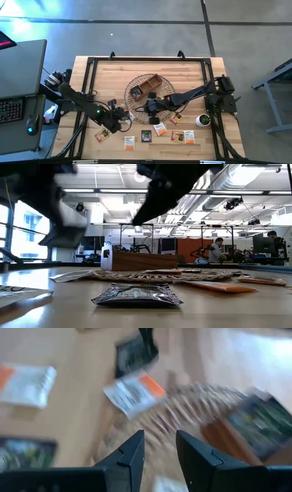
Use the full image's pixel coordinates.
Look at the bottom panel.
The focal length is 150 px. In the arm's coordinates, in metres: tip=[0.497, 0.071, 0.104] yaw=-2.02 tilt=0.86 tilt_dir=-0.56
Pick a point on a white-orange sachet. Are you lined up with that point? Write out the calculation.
White-orange sachet: at (132, 391)
Spot straight below the gripper: (148, 459)
Gap right in the picture ≈ -0.027 m
Gap up in the picture ≈ 0.104 m
Picture right, in the arm's axes = (cos(yaw), sin(yaw)) = (cos(-2.02), sin(-2.02)) = (-0.434, -0.901)
Picture up, in the arm's axes = (-sin(yaw), cos(yaw)) = (0.901, -0.434)
Move = gap right · picture right + gap up · picture up = -0.027 · (-0.434, -0.901) + 0.104 · (0.901, -0.434) = (0.105, -0.021) m
New position = tip + move = (0.497, 0.071) + (0.105, -0.021) = (0.602, 0.050) m
Length of the move = √(0.105² + (-0.021)²) = 0.107 m
Lined up (within 0.02 m)? 0.107 ≥ 0.02, so no
